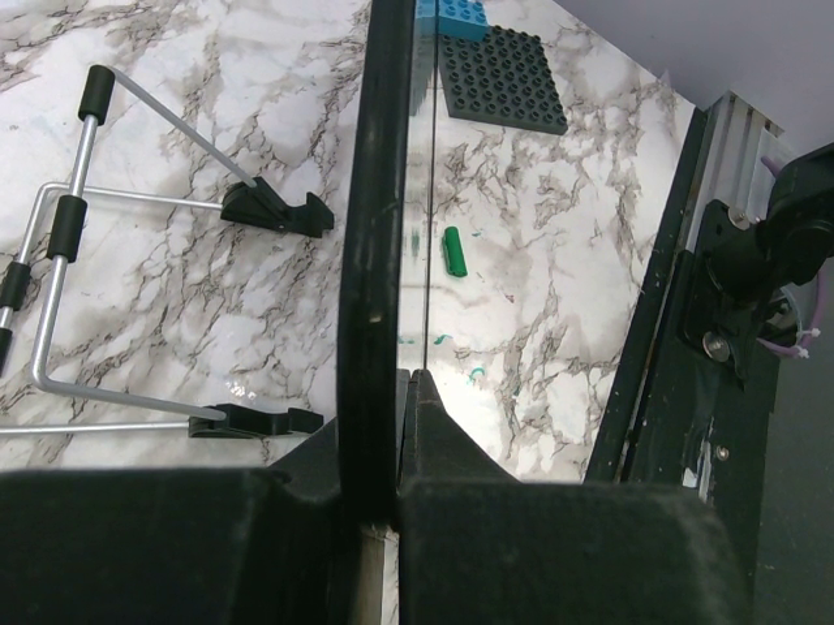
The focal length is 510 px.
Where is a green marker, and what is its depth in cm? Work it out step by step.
Pixel: (456, 266)
Endpoints: (448, 228), (458, 277)
Span in pixels = √((458 - 448)² + (277 - 228)²) = 50 px
True span ≈ 4.1 cm
Distance from the camera = focal length · true span / span in pixels = 510 · 4.1 / 50 = 41.8 cm
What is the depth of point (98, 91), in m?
0.223
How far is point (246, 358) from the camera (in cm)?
32.1
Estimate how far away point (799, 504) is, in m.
0.432
